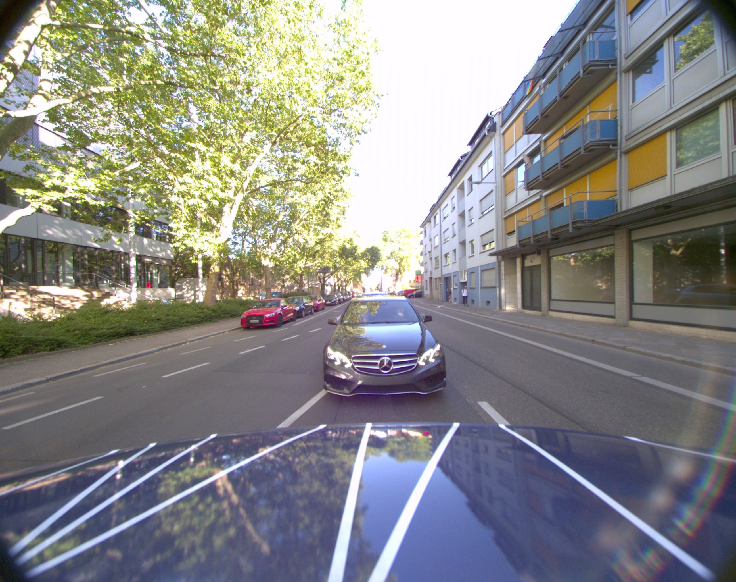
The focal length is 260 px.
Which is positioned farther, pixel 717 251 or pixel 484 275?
pixel 484 275

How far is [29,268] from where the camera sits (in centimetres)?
1698

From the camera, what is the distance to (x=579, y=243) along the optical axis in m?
10.9

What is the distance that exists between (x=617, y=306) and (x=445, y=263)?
2289 cm

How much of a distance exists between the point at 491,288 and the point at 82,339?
2089 cm

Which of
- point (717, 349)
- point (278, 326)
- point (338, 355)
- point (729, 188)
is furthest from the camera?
point (278, 326)

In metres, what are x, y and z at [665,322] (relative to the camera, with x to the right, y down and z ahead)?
(8.91, 0.85, 7.79)

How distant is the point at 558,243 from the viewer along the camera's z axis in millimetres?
11898

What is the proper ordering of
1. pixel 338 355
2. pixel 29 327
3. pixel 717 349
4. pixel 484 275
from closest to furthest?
pixel 338 355 → pixel 717 349 → pixel 29 327 → pixel 484 275

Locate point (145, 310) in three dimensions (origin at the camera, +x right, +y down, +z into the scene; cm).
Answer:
(-1003, 75, 1157)

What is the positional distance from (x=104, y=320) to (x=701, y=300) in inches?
1030

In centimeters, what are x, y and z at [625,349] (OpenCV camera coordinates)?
(678, 146, 684)

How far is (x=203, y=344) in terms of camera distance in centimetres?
961

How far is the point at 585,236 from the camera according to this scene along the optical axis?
10.3 meters

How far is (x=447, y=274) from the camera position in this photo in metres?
30.4

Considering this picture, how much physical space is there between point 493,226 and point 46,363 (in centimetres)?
2183

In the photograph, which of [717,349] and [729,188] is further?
[717,349]

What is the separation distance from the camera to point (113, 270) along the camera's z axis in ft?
71.0

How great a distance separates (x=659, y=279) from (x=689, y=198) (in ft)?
30.8

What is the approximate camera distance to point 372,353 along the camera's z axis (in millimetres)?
3481

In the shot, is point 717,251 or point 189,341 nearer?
point 189,341

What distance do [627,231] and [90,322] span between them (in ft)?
61.3

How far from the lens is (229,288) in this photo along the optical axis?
43401 millimetres
